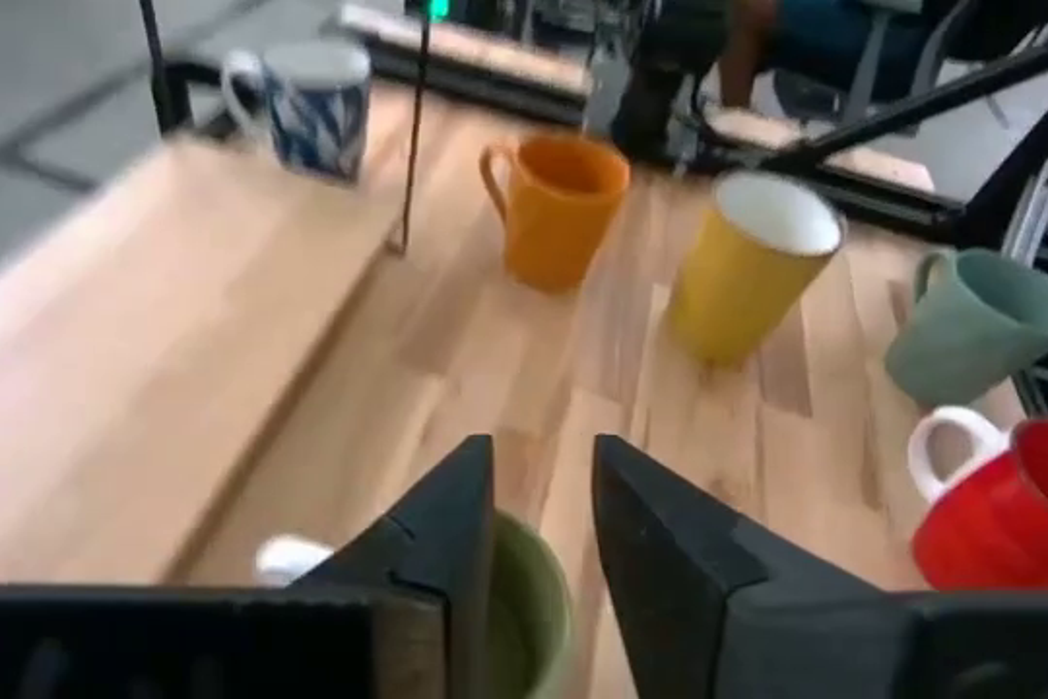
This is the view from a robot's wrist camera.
1. If the blue mug at <309, 76> were pushed straight toward the orange mug at <559, 202>, which way would it move from the camera's view, right or left? Answer in JSON.
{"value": "right"}
2. To put a marker next to the green mug at <965, 356> on the side nearest the orange mug at <559, 202>, should it go on the left or right of the green mug at <965, 356> in the photo? Answer in JSON.
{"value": "left"}
3. Which edge should a side-to-side scan start from, left or right, if the blue mug at <309, 76> is meant to come ahead of the green mug at <965, 356>? Answer in JSON.
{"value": "left"}
4. If the image is covered over from the bottom upward, is the orange mug at <559, 202> hidden before the blue mug at <309, 76>? Answer in JSON.
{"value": "yes"}
